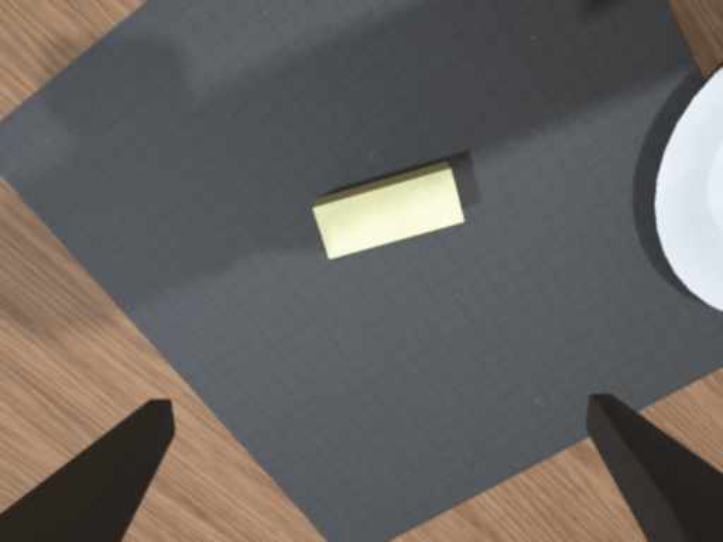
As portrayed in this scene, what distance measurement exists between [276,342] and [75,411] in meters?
0.158

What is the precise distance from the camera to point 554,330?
40.9 centimetres

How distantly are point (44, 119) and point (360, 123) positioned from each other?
0.620ft

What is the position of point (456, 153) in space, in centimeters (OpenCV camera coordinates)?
(5.8, -7.1, 36.9)

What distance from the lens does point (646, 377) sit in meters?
0.421

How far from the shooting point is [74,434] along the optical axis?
445 millimetres

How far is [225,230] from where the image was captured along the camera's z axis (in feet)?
1.270

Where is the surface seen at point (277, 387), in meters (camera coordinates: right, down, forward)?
(-0.059, 0.082, 0.427)

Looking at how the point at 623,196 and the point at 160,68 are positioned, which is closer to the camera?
the point at 160,68

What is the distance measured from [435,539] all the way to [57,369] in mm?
309

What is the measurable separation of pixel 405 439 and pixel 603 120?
0.825ft

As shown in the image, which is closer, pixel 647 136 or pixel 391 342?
pixel 647 136

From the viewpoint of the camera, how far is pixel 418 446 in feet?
1.452

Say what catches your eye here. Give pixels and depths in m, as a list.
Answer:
- block (389, 209): 0.358 m

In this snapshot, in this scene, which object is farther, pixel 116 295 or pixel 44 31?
pixel 116 295

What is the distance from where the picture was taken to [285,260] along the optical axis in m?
0.394

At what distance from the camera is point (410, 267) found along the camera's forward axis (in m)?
0.394

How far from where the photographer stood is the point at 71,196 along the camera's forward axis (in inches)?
14.99
